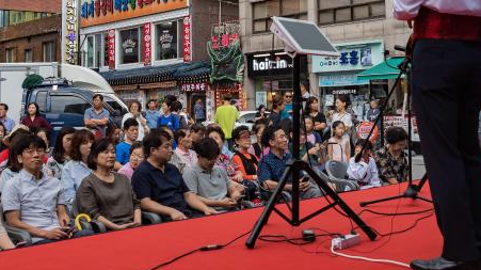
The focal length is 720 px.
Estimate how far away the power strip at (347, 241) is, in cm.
373.6
